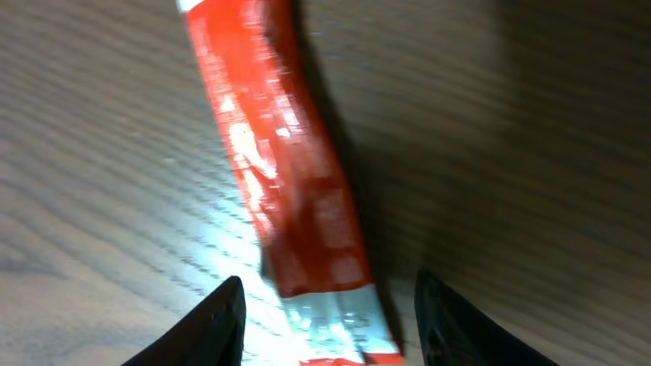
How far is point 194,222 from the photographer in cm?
10.7

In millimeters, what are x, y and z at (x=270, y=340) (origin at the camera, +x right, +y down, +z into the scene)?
(-18, 54, 111)

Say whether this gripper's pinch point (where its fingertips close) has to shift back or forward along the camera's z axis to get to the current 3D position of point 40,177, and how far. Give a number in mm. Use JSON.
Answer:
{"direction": "forward", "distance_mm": 18}

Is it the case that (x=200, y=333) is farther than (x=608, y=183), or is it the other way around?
(x=608, y=183)

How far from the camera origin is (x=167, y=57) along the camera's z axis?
99 millimetres

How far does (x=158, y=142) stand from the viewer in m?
0.104

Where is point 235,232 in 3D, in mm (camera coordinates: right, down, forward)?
(-28, 16, 106)

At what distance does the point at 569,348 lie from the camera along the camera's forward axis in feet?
0.316

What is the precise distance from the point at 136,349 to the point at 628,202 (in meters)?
0.163

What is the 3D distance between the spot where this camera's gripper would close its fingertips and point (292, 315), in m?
0.011

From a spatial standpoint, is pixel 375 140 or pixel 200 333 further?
pixel 375 140

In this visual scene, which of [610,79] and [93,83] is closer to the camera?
[610,79]

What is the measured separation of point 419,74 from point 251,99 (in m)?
0.045

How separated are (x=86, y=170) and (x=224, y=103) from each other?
6.1 centimetres

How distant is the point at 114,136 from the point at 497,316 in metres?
0.132

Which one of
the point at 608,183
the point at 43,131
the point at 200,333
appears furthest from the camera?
the point at 43,131

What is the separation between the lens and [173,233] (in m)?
0.109

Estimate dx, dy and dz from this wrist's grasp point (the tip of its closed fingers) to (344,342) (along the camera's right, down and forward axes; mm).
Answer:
(7, 12, 2)

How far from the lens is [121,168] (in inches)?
4.25

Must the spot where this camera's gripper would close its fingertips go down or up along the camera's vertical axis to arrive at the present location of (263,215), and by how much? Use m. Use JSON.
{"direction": "up", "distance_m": 0.025}

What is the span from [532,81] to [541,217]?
0.037 metres

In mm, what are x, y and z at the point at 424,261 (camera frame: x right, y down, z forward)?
(31, 24, 98)

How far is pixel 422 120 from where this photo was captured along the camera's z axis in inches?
3.59

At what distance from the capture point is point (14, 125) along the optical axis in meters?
0.111

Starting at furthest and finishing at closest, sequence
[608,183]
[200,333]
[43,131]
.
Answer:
1. [43,131]
2. [608,183]
3. [200,333]

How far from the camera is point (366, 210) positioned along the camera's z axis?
9.8cm

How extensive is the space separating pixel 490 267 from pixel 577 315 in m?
0.028
